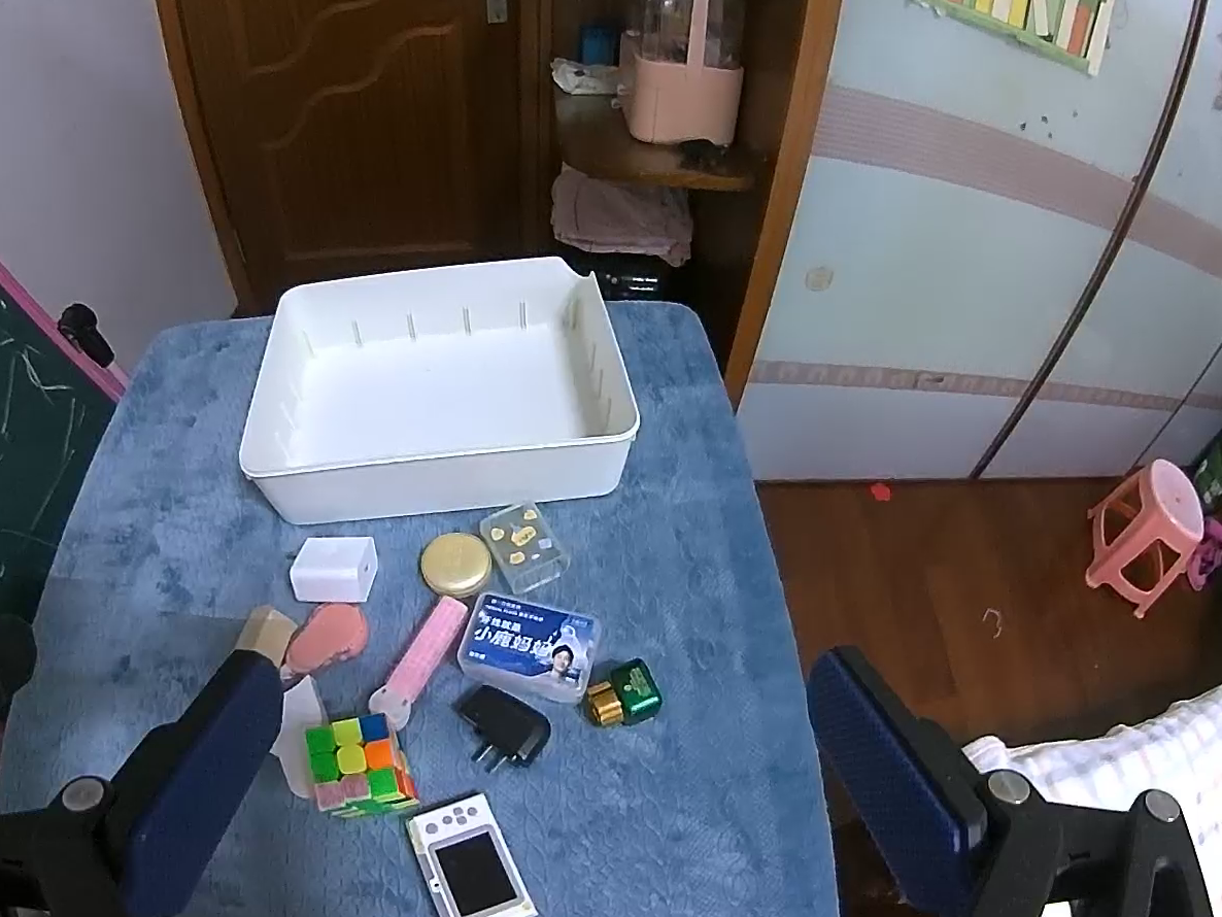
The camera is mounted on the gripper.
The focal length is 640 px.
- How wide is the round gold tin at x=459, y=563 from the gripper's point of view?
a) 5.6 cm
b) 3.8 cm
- a) 5.6 cm
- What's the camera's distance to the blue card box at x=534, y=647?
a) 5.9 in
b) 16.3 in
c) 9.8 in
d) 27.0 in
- b) 16.3 in
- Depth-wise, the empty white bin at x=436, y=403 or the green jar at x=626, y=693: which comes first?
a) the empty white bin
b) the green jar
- b) the green jar
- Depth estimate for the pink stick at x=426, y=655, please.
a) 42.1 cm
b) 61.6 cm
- a) 42.1 cm
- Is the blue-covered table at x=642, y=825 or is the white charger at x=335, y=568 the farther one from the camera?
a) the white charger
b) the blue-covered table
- a) the white charger
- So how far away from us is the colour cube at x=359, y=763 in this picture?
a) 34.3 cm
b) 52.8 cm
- a) 34.3 cm
